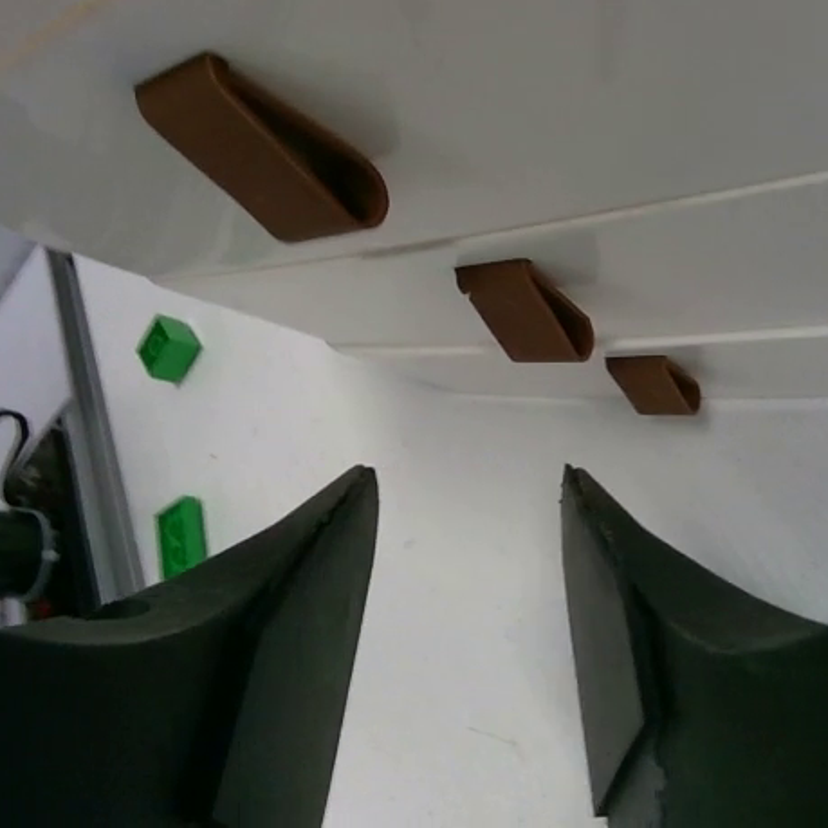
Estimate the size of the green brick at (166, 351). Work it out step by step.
Real size ≈ 3.9 cm
Endpoints: (153, 375), (183, 324)
Apparent size = √((183 - 153)² + (375 - 324)²) = 59 px
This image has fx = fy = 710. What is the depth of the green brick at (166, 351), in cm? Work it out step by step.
Depth = focal length × real size / apparent size = 710 × 3.9 / 59 = 46.9 cm
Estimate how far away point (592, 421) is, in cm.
29.4
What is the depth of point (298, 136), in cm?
10.8
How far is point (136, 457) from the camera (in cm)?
49.5
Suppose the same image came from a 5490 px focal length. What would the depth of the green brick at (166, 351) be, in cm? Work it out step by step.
Depth = focal length × real size / apparent size = 5490 × 3.9 / 59 = 362.9 cm
